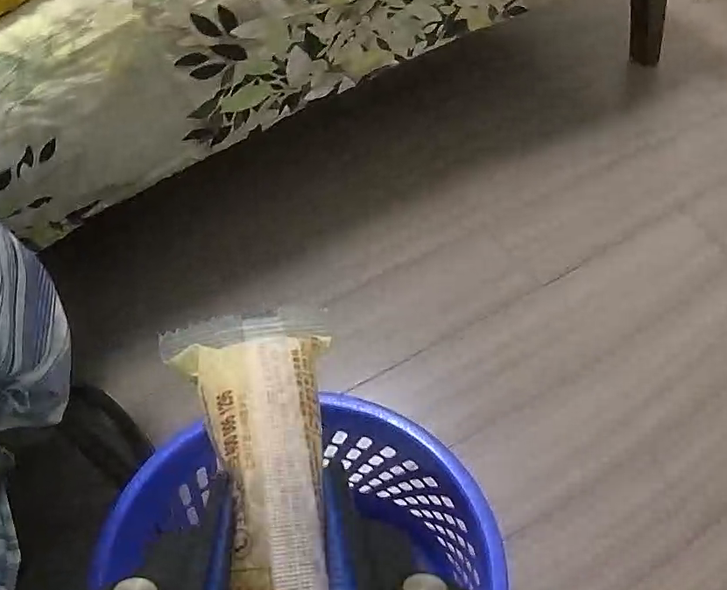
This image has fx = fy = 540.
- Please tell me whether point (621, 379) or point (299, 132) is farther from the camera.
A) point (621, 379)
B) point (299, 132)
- B
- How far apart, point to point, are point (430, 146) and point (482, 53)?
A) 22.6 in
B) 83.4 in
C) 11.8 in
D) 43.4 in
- C
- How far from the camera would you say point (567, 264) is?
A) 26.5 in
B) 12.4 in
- A
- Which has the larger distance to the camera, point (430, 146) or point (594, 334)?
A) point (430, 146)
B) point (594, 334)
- A
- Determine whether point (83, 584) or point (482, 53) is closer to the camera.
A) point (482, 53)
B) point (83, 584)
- B
